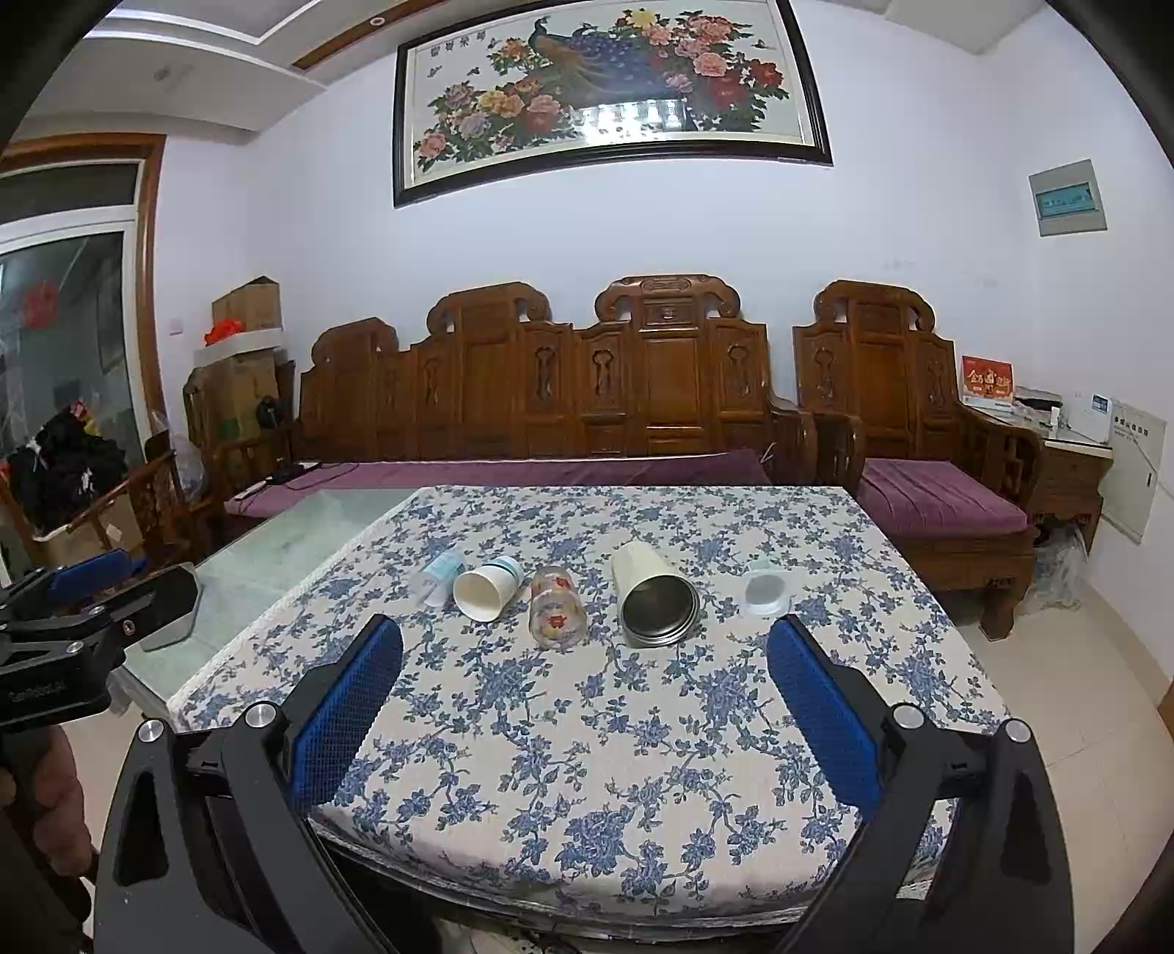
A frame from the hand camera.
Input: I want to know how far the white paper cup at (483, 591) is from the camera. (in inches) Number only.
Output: 21.5
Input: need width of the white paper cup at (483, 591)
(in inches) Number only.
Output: 2.5
